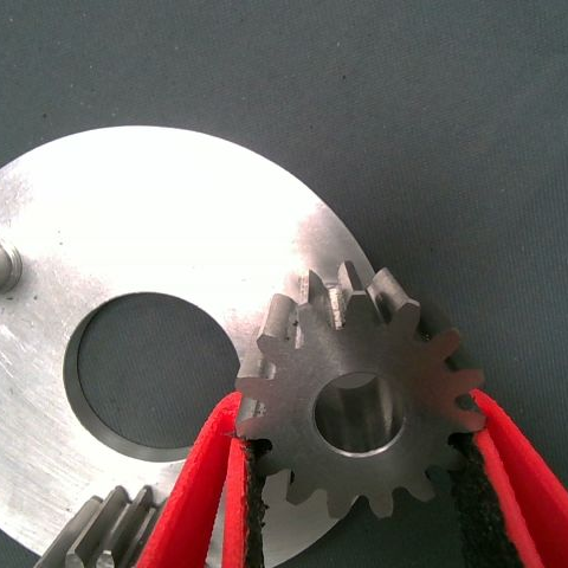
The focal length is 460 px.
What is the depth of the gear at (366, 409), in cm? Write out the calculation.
True size ~ 3.7 cm
Opposite edges: (265, 321), (429, 465)
Size in the image = sqrt((429 - 265)**2 + (465 - 321)**2) = 218 px
Distance from the camera = focal length * true size / size in the image = 460 * 3.7 / 218 = 7.8 cm
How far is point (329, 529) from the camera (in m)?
0.137
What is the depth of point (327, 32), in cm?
11.9
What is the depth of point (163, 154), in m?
0.117
